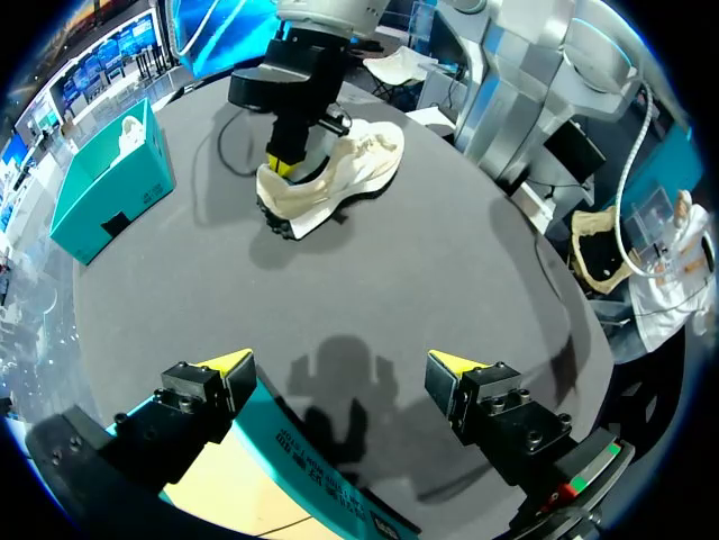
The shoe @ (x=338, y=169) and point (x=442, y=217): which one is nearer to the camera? the shoe @ (x=338, y=169)
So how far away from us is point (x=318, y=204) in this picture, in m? 0.329 metres
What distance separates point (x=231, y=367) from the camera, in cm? 8.6 centimetres
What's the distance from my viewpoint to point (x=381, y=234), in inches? 14.7 inches
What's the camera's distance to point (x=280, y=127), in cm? 22.4 centimetres
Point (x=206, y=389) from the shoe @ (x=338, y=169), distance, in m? 0.302 metres
